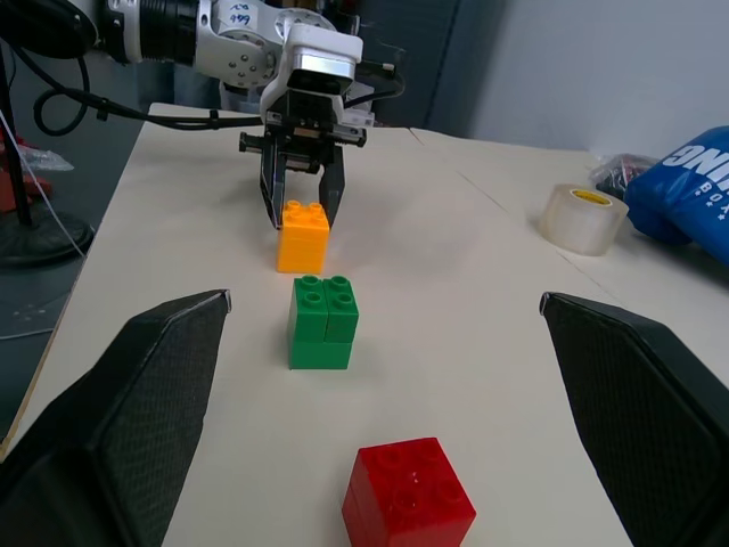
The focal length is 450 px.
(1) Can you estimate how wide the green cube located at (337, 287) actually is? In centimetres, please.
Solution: 1.5 centimetres
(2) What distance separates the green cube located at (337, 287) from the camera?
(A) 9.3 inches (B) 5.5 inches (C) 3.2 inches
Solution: (A)
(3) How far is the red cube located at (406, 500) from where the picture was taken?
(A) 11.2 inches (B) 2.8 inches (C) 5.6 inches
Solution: (C)
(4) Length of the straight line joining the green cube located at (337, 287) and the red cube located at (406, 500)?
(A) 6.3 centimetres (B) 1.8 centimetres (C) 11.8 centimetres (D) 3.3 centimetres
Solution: (C)
